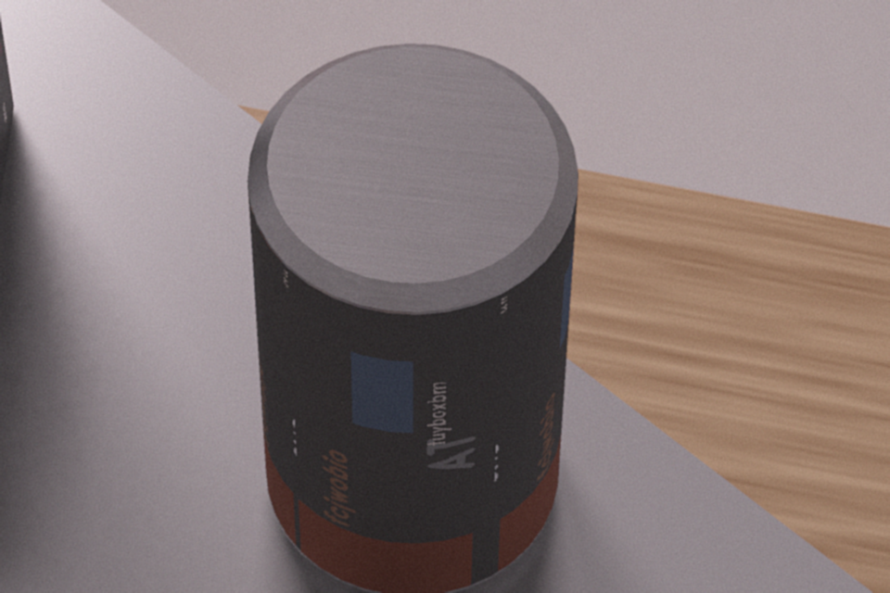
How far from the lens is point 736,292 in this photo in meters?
1.191

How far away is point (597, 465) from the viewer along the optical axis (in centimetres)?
82.4

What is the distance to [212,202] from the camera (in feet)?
2.833

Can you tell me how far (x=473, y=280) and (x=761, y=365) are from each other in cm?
48.0

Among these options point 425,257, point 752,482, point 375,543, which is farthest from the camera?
point 752,482

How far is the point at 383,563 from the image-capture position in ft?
2.586

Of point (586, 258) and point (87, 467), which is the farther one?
point (586, 258)

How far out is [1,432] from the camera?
82.7 cm

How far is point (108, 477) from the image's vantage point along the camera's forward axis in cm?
82.1

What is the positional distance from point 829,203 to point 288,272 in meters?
1.592

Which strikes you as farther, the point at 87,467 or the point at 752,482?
the point at 752,482

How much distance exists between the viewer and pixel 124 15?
7.739ft

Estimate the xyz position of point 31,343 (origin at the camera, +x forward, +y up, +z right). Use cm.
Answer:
(84.1, -1.1, -9.6)

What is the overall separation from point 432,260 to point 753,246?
505mm

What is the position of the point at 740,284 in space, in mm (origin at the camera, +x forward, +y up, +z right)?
(1192, 4, 97)

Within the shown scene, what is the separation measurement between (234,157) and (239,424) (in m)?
0.076

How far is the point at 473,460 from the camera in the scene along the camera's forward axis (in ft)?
2.480
